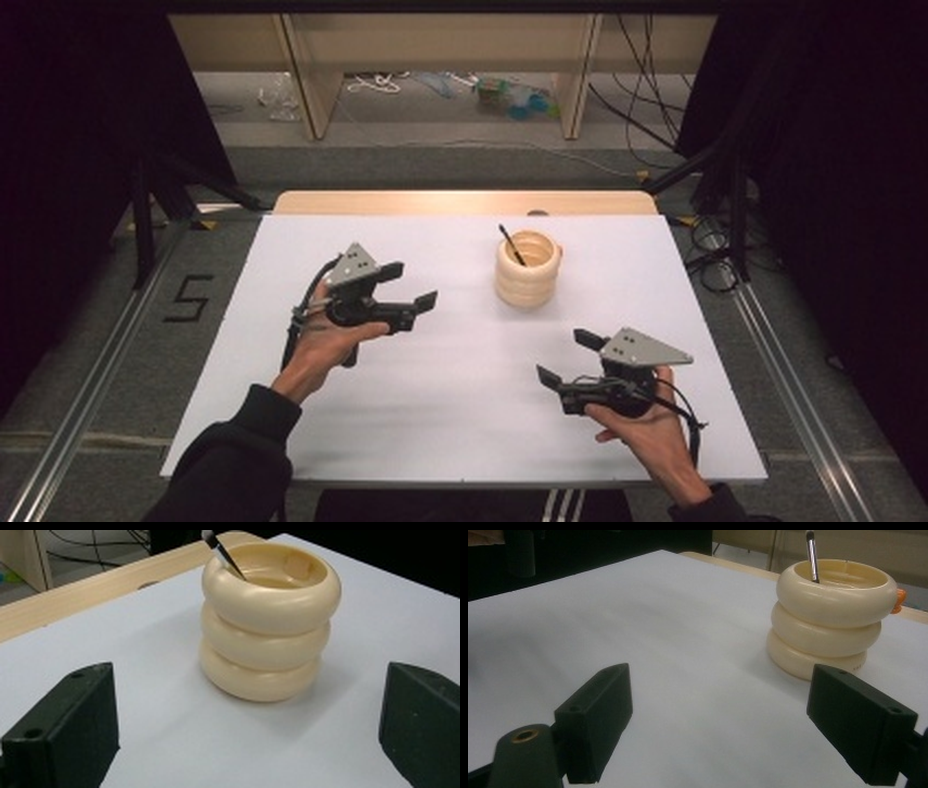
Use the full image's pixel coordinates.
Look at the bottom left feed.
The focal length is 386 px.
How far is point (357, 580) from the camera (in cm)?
50.2
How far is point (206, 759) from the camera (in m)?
0.261
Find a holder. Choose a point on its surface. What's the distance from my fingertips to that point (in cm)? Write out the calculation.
Where the fingertips would meet: at (252, 685), depth: about 11.4 cm
Holder: at (267, 621), depth: about 25.3 cm
Forward = object depth - fingertip depth = 25.3 - 11.4 = 13.9 cm
Right of the fingertips: about 2.2 cm
Down from the fingertips: about -3.3 cm
Total distance = sqrt(forward^2 + right^2 + down^2) = sqrt(13.9^2 + 2.2^2 + (-3.3)^2) = 14.5 cm
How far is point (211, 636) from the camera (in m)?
0.289
